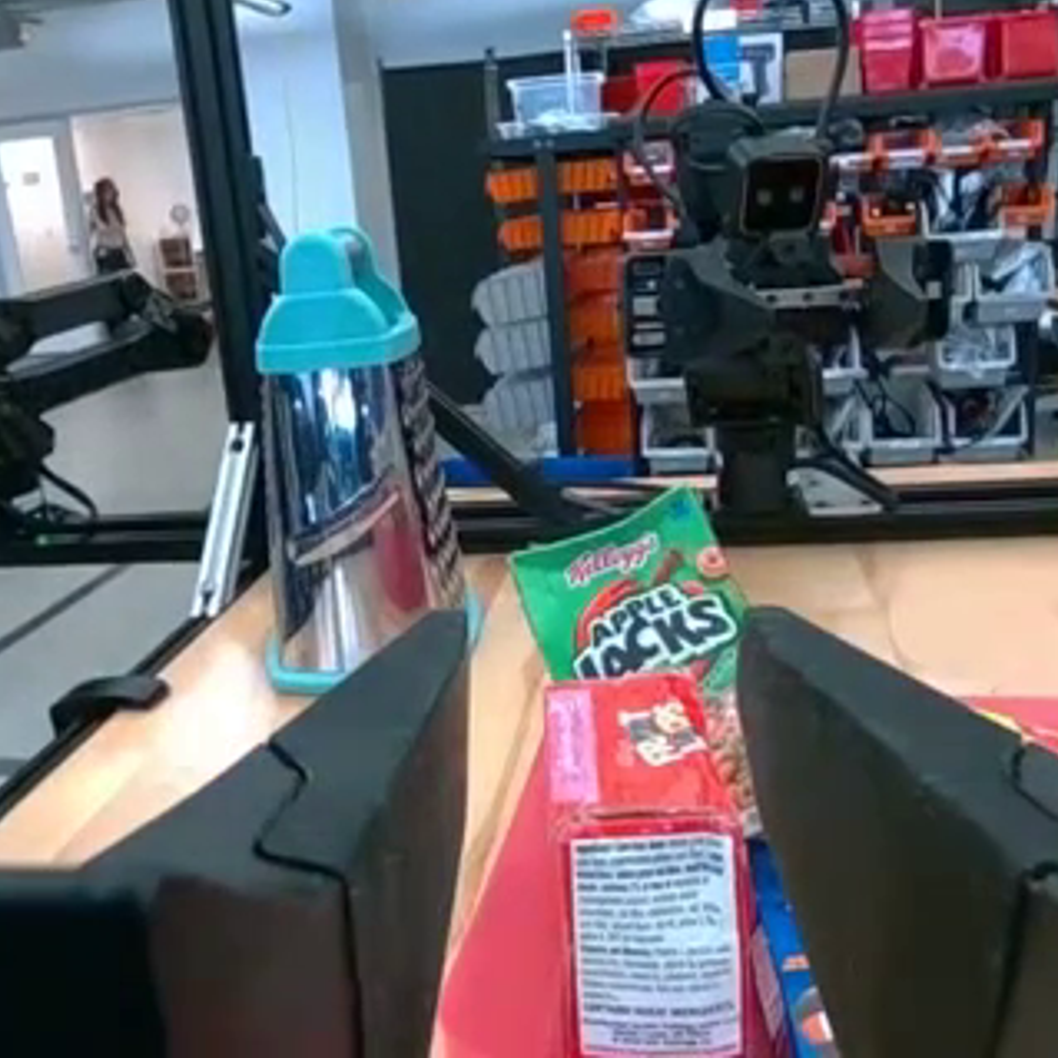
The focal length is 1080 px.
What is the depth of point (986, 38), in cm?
215.7
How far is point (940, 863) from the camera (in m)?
0.07
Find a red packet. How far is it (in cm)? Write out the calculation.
Pixel: (671, 986)
Edge pixels: (565, 877), (743, 863)
Size in pixels = sqrt((743 - 565)^2 + (877 - 863)^2) = 179 px
Actual size ≈ 3.9 cm
Distance from the camera = focal length * actual size / size in pixels = 1080 * 3.9 / 179 = 23.5 cm
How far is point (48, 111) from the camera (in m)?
4.64
